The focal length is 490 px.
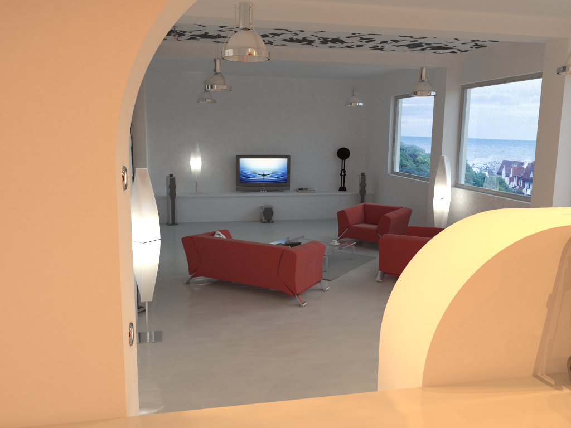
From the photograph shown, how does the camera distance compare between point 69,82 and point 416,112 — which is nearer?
point 69,82

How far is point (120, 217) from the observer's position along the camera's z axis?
6.45 ft

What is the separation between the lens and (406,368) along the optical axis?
2424 mm

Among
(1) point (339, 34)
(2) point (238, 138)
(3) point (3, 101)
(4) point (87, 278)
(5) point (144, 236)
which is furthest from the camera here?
(2) point (238, 138)

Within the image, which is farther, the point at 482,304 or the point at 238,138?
the point at 238,138

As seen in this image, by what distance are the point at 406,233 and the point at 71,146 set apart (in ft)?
22.1

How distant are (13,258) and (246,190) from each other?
35.4ft

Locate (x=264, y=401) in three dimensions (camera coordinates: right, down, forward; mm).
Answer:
(-173, 1516, 3996)

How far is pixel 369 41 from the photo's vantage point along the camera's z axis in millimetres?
7388

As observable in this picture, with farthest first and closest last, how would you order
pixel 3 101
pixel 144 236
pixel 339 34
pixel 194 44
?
pixel 194 44 > pixel 339 34 > pixel 144 236 > pixel 3 101

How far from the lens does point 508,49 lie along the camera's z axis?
7.29 meters

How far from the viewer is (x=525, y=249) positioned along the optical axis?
89.4 inches

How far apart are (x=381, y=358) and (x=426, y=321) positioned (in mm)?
521

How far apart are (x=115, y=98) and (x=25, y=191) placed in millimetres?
468

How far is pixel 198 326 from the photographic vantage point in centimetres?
552

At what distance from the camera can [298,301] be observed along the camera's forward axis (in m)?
6.36

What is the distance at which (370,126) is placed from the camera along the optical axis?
41.5 ft

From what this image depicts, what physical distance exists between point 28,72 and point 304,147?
36.5 feet

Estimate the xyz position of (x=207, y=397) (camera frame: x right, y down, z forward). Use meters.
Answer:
(-0.64, 1.50, 4.04)

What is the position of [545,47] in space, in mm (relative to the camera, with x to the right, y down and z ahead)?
(3303, -2113, 6278)

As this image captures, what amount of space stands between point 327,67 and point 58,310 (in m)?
9.28

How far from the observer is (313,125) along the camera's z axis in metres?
12.7

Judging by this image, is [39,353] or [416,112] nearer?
[39,353]
